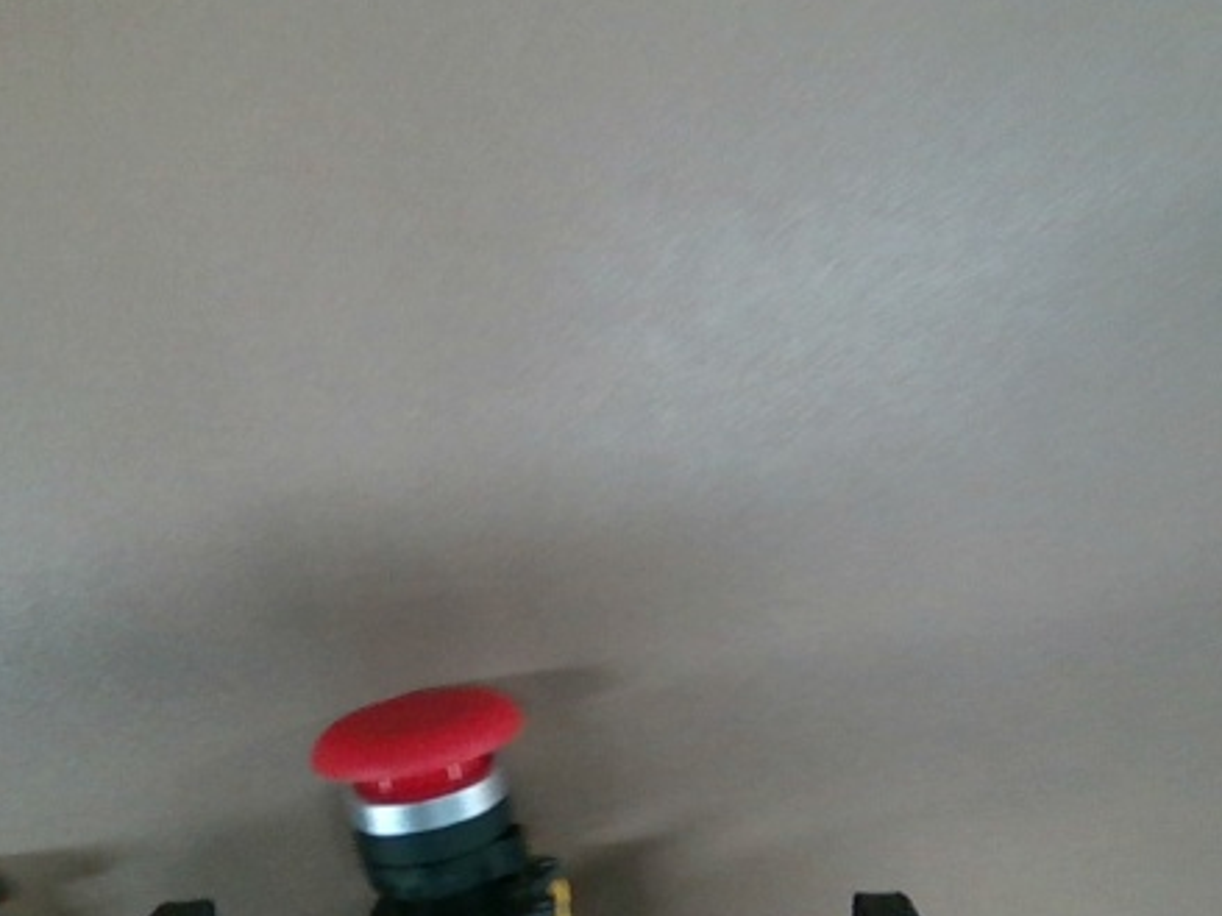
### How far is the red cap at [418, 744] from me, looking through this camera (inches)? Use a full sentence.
In camera coordinates, the red cap at [418, 744] has a depth of 7.6 in.

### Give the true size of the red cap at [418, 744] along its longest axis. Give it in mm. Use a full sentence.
At its longest, the red cap at [418, 744] measures roughly 37 mm.

